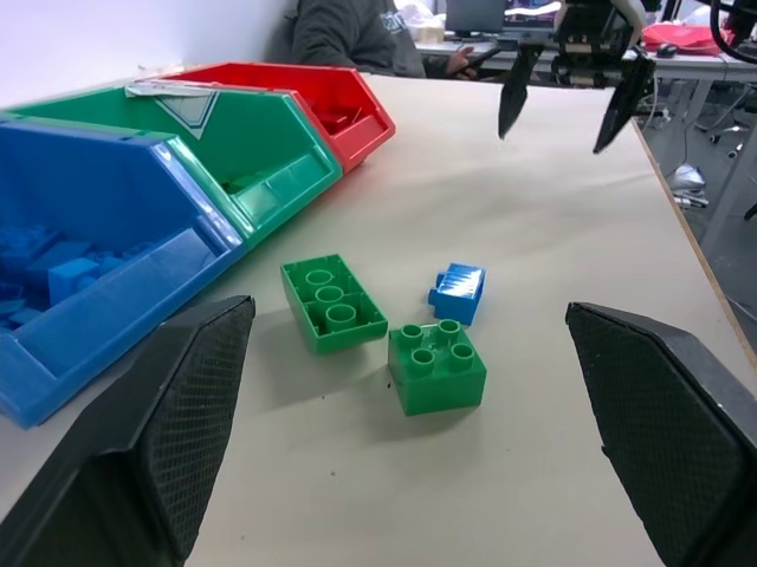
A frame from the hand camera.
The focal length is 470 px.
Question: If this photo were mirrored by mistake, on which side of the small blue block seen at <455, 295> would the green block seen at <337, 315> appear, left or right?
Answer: Right.

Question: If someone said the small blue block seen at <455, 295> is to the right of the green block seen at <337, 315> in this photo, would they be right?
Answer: Yes.

